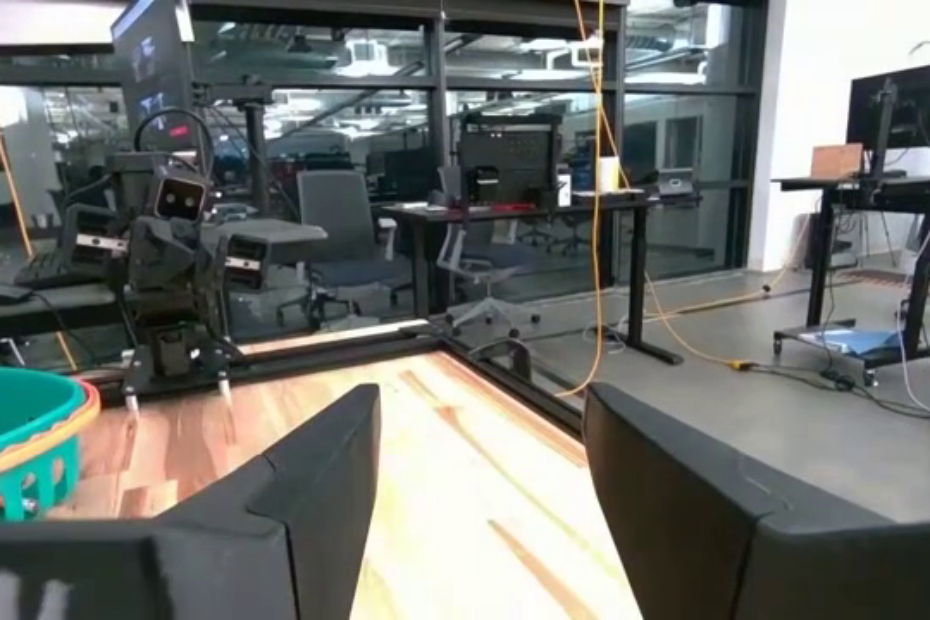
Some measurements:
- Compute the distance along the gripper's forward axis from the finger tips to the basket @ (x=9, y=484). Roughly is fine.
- Approx. 0.23 m.
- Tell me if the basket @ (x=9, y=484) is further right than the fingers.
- No.
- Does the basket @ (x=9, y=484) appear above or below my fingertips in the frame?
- Below.
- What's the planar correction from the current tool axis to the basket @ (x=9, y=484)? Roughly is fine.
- 0.32 m left / 0.20 m down.
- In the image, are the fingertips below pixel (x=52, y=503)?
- No.
